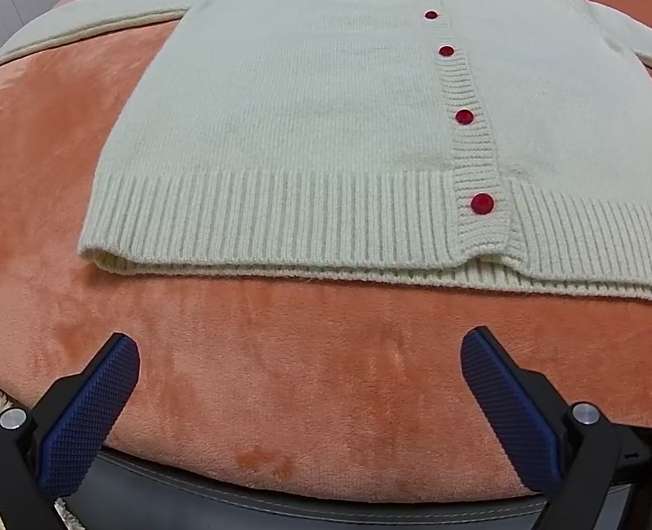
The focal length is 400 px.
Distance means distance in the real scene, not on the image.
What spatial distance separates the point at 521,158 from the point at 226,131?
19.1cm

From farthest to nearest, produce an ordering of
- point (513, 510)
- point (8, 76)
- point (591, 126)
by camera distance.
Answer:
point (8, 76) → point (591, 126) → point (513, 510)

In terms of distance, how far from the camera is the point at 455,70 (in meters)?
0.271

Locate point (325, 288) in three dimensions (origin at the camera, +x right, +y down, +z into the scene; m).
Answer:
(0.000, 0.012, 0.197)

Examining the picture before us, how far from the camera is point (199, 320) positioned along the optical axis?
189mm

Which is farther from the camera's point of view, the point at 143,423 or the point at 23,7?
the point at 23,7

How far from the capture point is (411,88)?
0.855 ft

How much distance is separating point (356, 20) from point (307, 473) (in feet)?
1.159

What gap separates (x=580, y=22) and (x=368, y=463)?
505mm

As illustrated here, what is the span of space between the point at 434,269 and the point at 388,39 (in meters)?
0.216

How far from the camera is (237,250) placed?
0.648 feet

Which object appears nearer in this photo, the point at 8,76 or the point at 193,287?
the point at 193,287

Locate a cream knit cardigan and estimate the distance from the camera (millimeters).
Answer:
(330,106), 252 millimeters

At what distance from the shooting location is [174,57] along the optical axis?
0.287 metres

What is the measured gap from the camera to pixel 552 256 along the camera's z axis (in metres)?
0.194

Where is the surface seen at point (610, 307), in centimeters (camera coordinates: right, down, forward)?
(16.5, 2.9, 18.8)

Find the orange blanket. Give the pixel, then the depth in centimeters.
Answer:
(39, 184), 23.0 centimeters

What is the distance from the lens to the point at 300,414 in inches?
6.71

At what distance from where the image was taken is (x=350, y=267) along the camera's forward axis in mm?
198
